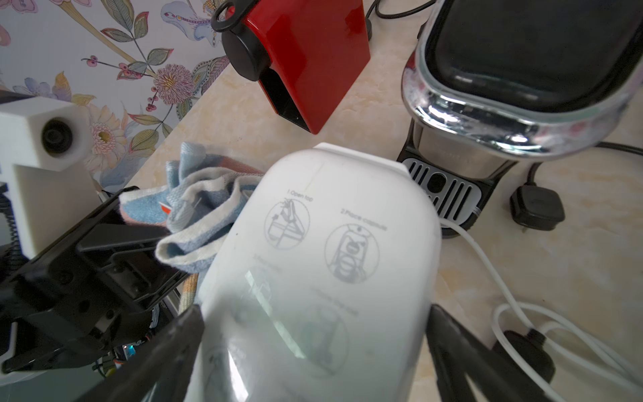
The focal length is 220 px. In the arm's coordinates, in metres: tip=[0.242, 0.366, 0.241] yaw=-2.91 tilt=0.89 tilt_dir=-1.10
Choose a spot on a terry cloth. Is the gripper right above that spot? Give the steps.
Terry cloth: at (197, 205)
Spot straight below the gripper: (315, 320)
Offset right in the picture ≈ -0.063 m
Offset up in the picture ≈ 0.050 m
Picture right, in the arm's axes = (cos(yaw), sin(yaw)) = (cos(-2.91), sin(-2.91)) = (-0.973, -0.230)
Picture up, in the arm's axes = (-sin(yaw), cos(yaw)) = (0.230, -0.973)
Move = offset right × picture right + offset up × picture up = -0.063 × (-0.973, -0.230) + 0.050 × (0.230, -0.973) = (0.073, -0.034) m
New position = tip + move = (0.242, 0.366) + (0.073, -0.034) = (0.315, 0.332) m
Distance to move = √(0.073² + (-0.034)²) = 0.081 m
Lined up (within 0.02 m)? 0.081 ≥ 0.02, so no
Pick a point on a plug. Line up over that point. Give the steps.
Plug: at (534, 203)
Spot straight below the gripper: (315, 320)
Offset right in the picture ≈ 0.202 m
Offset up in the picture ≈ 0.100 m
Picture right, in the arm's axes = (cos(yaw), sin(yaw)) = (cos(-2.91), sin(-2.91)) = (-0.973, -0.230)
Picture up, in the arm's axes = (-sin(yaw), cos(yaw)) = (0.230, -0.973)
Move = offset right × picture right + offset up × picture up = 0.202 × (-0.973, -0.230) + 0.100 × (0.230, -0.973) = (-0.174, -0.144) m
New position = tip + move = (0.242, 0.366) + (-0.174, -0.144) = (0.068, 0.222) m
Distance to move = √((-0.174)² + (-0.144)²) = 0.226 m
Lined up before moving (within 0.02 m)? 0.226 ≥ 0.02, so no
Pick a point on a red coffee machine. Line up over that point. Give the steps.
Red coffee machine: at (295, 45)
Spot straight below the gripper: (315, 320)
Offset right in the picture ≈ -0.051 m
Offset up in the picture ≈ 0.281 m
Picture right, in the arm's axes = (cos(yaw), sin(yaw)) = (cos(-2.91), sin(-2.91)) = (-0.973, -0.230)
Picture up, in the arm's axes = (-sin(yaw), cos(yaw)) = (0.230, -0.973)
Move = offset right × picture right + offset up × picture up = -0.051 × (-0.973, -0.230) + 0.281 × (0.230, -0.973) = (0.114, -0.262) m
New position = tip + move = (0.242, 0.366) + (0.114, -0.262) = (0.356, 0.104) m
Distance to move = √(0.114² + (-0.262)²) = 0.286 m
Lined up before moving (within 0.02 m)? 0.286 ≥ 0.02, so no
